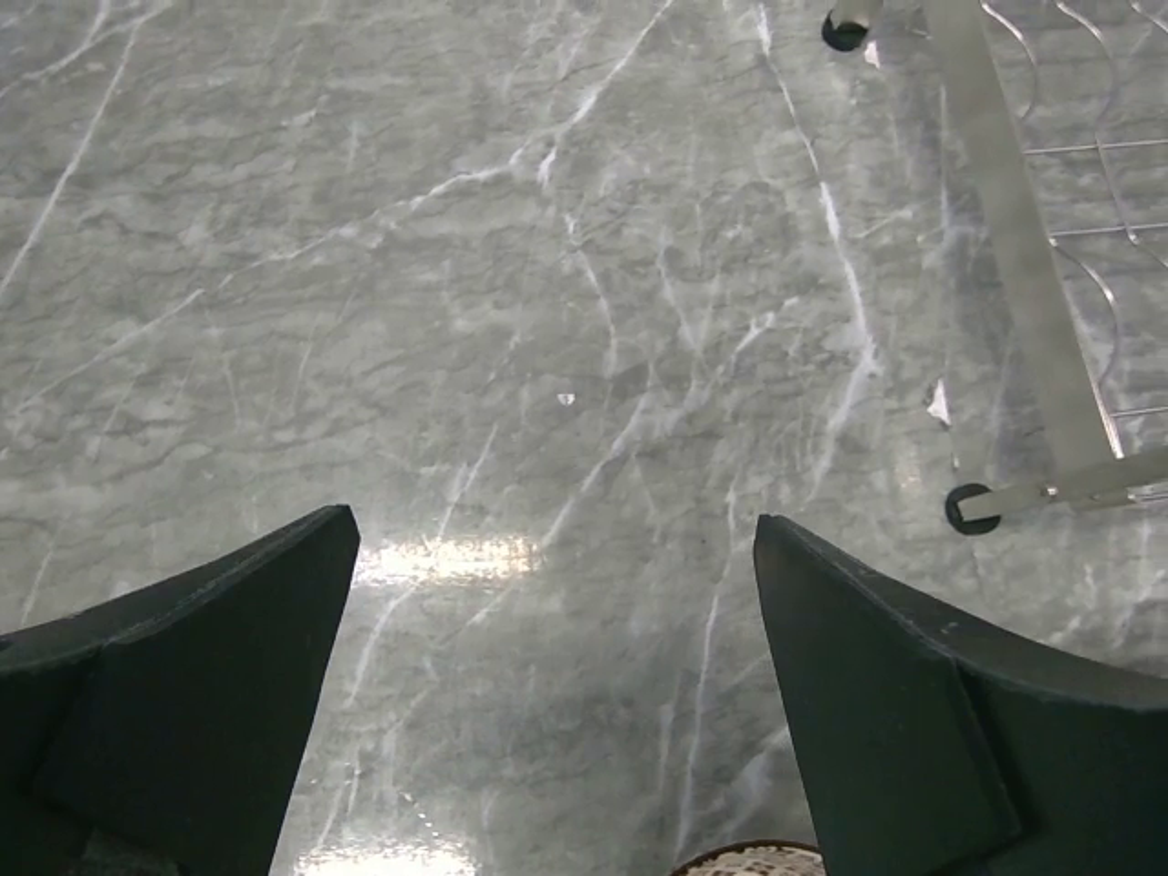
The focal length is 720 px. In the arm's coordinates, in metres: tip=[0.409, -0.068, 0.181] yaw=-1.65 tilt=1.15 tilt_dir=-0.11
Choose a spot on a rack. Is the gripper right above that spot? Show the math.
Rack: at (1081, 132)
Going straight down, the gripper lands at: (542, 586)
Offset right in the picture ≈ 0.280 m
Offset up in the picture ≈ 0.240 m
Picture right, in the arm's axes = (cos(yaw), sin(yaw)) = (cos(-1.65), sin(-1.65)) = (-0.079, -0.997)
Picture up, in the arm's axes = (-sin(yaw), cos(yaw)) = (0.997, -0.079)
Move = offset right * picture right + offset up * picture up = 0.280 * (-0.079, -0.997) + 0.240 * (0.997, -0.079) = (0.217, -0.298) m
Goal = tip + move = (0.409, -0.068) + (0.217, -0.298) = (0.626, -0.366) m
Distance to move = sqrt(0.217^2 + (-0.298)^2) = 0.369 m
Lined up (within 0.02 m)? 0.369 >= 0.02, so no
